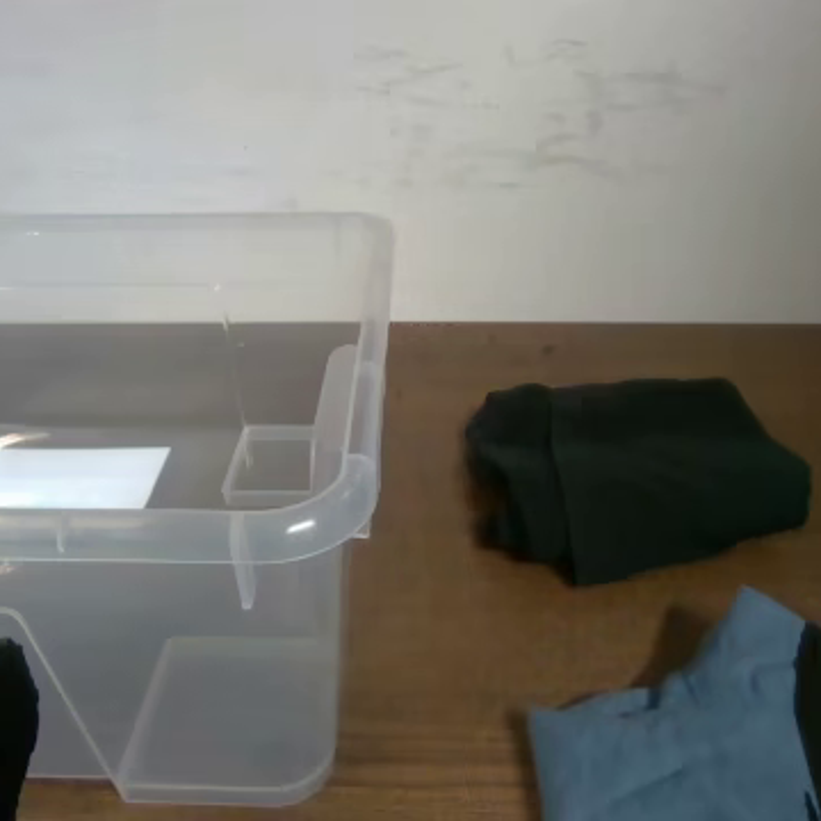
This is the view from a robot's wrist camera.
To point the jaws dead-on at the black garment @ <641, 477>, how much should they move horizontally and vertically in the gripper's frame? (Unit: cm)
right: 12.2; down: 10.6
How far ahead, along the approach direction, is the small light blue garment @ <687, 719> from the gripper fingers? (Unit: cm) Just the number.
11.3
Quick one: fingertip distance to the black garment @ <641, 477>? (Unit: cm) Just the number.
28.7
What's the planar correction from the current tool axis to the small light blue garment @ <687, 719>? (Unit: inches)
right: 4.1; down: 5.1
